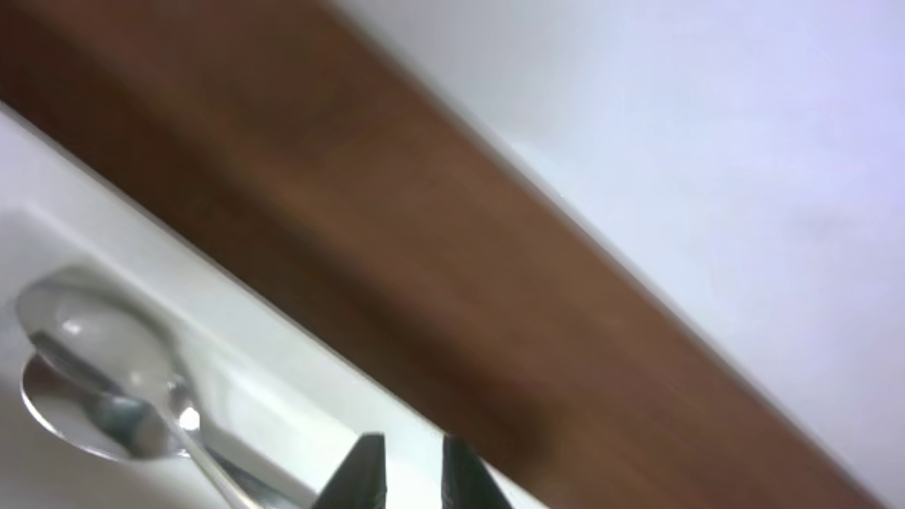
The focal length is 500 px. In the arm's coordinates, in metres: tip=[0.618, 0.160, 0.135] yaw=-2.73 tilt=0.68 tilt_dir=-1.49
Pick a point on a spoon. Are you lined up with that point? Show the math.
Spoon: pixel (100, 346)
Going straight down, the gripper lands at: (345, 420)
Error right in the picture ≈ -0.092 m
Error up in the picture ≈ 0.026 m
Picture right, in the arm's axes = (cos(yaw), sin(yaw)) = (cos(-2.73), sin(-2.73)) = (-0.916, -0.400)
Picture up, in the arm's axes = (-sin(yaw), cos(yaw)) = (0.400, -0.916)
Move = error right × picture right + error up × picture up = -0.092 × (-0.916, -0.400) + 0.026 × (0.400, -0.916) = (0.095, 0.013) m
Goal = tip + move = (0.618, 0.160) + (0.095, 0.013) = (0.713, 0.173) m
Distance to move = √(0.095² + 0.013²) = 0.096 m
Lined up (within 0.02 m)? 0.096 ≥ 0.02, so no
